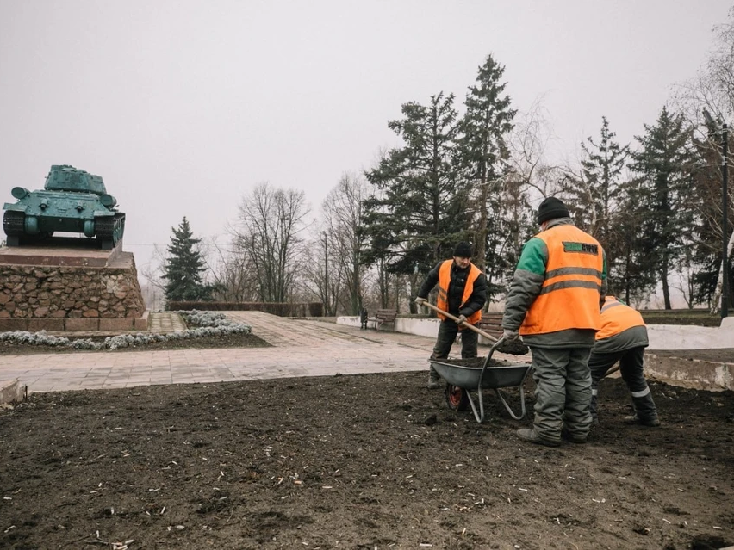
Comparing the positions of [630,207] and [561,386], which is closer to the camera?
[561,386]

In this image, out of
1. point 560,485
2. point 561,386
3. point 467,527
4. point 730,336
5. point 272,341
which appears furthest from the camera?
point 272,341

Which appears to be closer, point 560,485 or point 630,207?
point 560,485

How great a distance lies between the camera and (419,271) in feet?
71.5

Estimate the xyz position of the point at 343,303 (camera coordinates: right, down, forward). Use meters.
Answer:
(-2.14, 2.55, 42.94)

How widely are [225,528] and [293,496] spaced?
1.44 feet

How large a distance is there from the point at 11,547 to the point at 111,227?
480 inches

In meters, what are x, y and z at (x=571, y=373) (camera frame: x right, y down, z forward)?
(1.49, 0.72, 3.52)

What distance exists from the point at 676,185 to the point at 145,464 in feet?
99.0

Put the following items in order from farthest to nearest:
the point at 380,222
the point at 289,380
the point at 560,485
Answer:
the point at 380,222
the point at 289,380
the point at 560,485

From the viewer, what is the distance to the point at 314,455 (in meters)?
3.09

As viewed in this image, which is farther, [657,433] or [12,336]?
[12,336]

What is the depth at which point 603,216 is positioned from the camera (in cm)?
1924

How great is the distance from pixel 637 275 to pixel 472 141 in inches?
517

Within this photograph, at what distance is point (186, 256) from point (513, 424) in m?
32.9

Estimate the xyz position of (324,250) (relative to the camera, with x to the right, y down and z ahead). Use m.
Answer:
(-3.59, -2.03, 40.10)

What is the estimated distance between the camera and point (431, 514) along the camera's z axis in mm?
2308

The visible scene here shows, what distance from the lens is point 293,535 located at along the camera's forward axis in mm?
2064

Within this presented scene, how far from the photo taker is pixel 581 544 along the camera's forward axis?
2.05m

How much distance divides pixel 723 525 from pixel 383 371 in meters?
4.90

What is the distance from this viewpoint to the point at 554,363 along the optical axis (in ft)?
11.2

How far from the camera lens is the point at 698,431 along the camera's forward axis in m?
3.73

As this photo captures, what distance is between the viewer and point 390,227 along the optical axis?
2035 centimetres
